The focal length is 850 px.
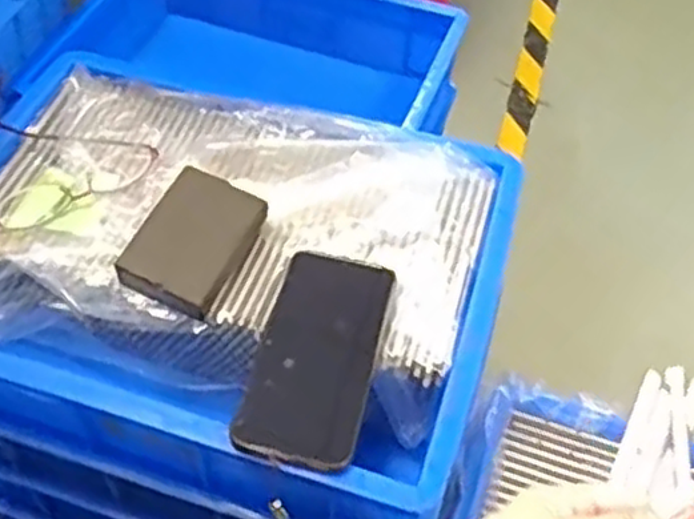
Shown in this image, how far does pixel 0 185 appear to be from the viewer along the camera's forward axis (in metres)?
0.647

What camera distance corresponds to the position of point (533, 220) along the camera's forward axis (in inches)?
48.16

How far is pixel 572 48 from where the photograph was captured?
1.374 m

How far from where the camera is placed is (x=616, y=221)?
4.023ft

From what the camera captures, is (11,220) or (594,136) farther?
(594,136)

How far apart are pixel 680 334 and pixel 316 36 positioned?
0.597m

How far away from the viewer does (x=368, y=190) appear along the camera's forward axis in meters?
0.654

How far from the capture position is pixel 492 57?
4.359 ft

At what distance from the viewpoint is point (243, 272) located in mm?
622

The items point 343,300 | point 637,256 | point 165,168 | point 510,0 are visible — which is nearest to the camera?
point 343,300

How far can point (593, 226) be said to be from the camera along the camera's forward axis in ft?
4.009

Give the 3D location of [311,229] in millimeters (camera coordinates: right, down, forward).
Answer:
(-27, -23, 644)

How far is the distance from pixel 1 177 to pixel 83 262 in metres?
0.108

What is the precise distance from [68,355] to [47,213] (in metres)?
0.109

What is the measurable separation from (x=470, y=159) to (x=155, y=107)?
0.861 feet

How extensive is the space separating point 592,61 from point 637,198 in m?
0.261

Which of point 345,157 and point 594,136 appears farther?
point 594,136

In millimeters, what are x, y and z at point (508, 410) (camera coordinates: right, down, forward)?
(141, 132, 755)

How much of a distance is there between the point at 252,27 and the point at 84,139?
0.399m

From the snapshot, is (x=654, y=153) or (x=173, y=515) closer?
(x=173, y=515)

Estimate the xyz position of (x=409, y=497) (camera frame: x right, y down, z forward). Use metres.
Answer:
(0.037, 0.142, 0.515)

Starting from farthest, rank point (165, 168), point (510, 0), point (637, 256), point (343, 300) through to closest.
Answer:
point (510, 0)
point (637, 256)
point (165, 168)
point (343, 300)

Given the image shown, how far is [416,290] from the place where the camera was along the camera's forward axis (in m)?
0.606
